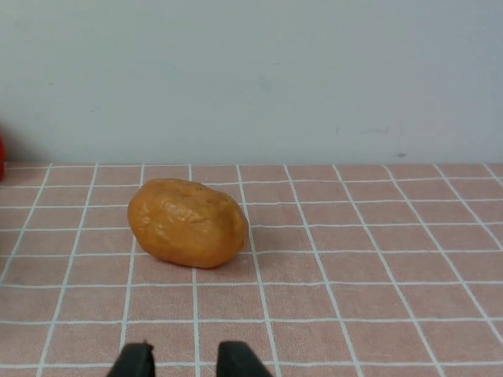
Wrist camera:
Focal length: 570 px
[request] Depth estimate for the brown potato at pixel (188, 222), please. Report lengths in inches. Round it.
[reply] roughly 14 inches
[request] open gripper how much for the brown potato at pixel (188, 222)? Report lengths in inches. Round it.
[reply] roughly 2 inches
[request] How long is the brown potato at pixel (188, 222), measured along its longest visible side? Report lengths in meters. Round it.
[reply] roughly 0.08 meters
